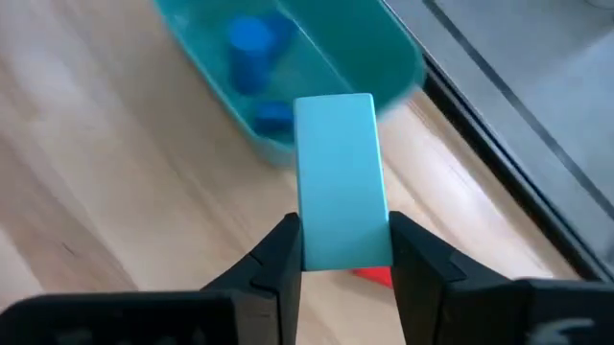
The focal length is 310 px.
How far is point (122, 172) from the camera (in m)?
0.237
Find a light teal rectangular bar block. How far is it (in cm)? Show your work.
Position in the image: (342, 192)
Edges: (335, 94), (348, 268)
Size in the image = √((348 − 335)² + (268 − 94)²) = 174 px
Actual size ≈ 5.8 cm
Depth = focal length × actual size ÷ size in the image = 310 × 5.8 ÷ 174 = 10.3 cm
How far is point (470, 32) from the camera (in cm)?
171.4
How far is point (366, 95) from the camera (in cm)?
10.9
